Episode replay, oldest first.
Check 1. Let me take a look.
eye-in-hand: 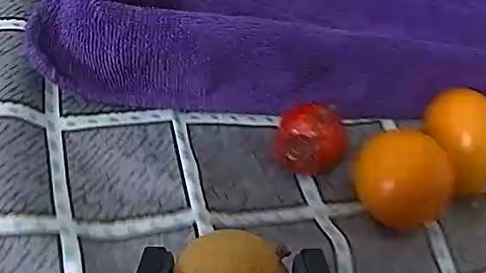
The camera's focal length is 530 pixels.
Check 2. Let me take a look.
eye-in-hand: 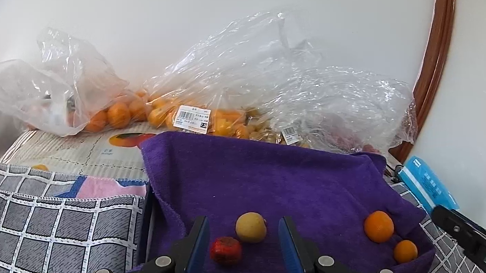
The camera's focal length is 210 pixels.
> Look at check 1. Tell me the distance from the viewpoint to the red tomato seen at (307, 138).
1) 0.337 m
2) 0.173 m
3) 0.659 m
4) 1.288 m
2
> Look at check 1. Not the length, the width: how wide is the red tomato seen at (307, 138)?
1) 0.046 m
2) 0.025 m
2
